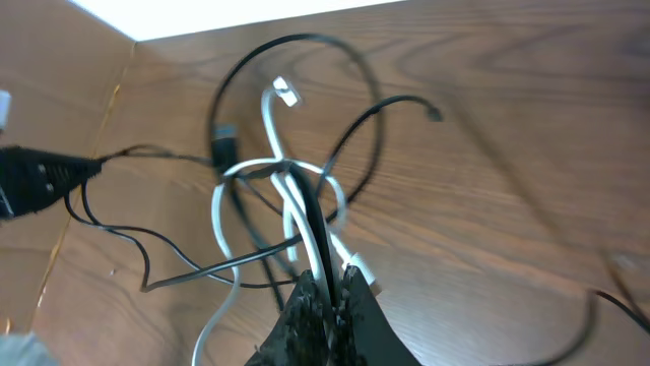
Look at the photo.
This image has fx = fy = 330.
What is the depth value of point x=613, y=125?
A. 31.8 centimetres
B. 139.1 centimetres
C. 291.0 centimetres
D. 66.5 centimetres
A
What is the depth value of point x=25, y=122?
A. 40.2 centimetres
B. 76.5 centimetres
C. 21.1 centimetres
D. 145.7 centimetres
B
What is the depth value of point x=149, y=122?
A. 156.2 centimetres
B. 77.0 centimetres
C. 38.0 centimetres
B
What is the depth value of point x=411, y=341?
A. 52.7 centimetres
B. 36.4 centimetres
B
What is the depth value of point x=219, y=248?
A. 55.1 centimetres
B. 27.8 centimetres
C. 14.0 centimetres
A
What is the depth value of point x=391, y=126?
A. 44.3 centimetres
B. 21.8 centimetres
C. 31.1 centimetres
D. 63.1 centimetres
A
